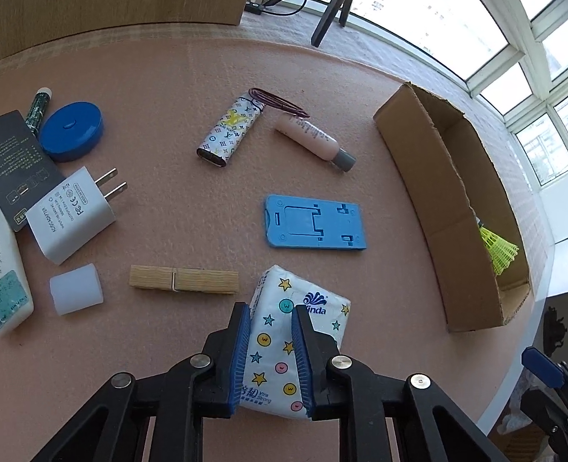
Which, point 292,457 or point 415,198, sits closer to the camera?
point 292,457

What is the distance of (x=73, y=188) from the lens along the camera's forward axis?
107mm

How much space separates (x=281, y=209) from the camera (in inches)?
6.92

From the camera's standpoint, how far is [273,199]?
0.176m

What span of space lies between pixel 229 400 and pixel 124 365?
0.282 feet

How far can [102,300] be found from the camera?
11.0cm

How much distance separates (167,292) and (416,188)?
23.6 cm

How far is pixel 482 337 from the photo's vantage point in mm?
238

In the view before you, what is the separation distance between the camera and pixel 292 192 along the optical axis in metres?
0.190

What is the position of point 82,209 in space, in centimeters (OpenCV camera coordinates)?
(-10.4, -1.3, 10.7)

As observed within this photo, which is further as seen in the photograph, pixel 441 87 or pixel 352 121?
pixel 441 87

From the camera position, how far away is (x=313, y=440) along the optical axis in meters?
0.129

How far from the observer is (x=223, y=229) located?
15.9 cm

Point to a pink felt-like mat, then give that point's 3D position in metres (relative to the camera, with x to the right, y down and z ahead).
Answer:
(166, 223), at (-0.070, -0.005, 0.146)

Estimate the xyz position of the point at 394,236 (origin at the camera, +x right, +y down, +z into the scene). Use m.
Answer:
(0.099, 0.004, 0.219)

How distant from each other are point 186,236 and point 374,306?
0.465ft

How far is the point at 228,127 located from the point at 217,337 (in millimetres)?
144

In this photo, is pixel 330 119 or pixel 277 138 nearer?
pixel 277 138
